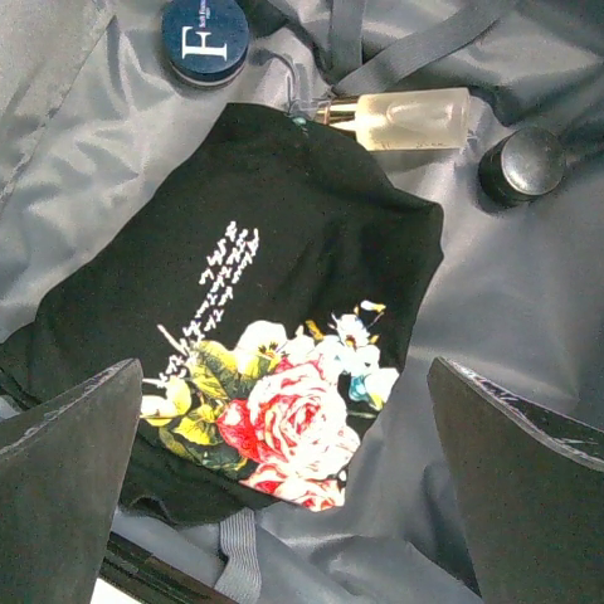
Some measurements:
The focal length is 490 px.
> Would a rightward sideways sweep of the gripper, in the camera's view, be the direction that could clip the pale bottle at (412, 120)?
yes
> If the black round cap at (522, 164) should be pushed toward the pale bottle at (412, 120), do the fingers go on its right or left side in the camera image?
right
